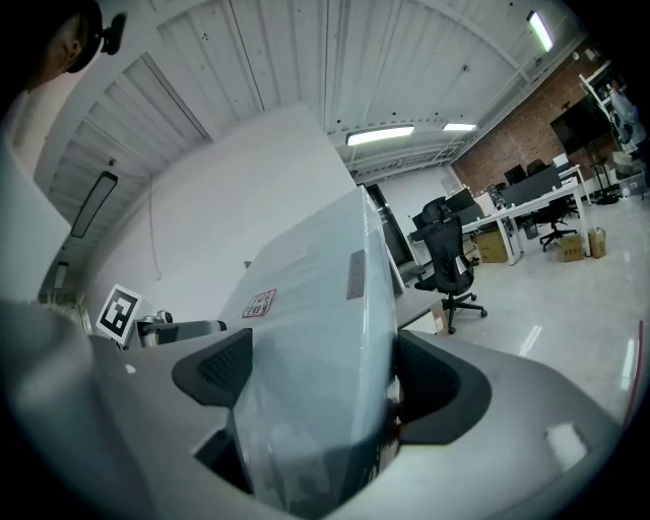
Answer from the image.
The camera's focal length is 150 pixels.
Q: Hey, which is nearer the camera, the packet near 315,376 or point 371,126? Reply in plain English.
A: When the packet near 315,376 and point 371,126 are compared by distance to the camera, the closer is the packet near 315,376.
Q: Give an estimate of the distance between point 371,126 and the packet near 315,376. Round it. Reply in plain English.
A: Measured point to point, point 371,126 and the packet near 315,376 are 305 cm apart.
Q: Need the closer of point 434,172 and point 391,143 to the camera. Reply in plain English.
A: Between point 434,172 and point 391,143, the one closer to the camera is point 391,143.
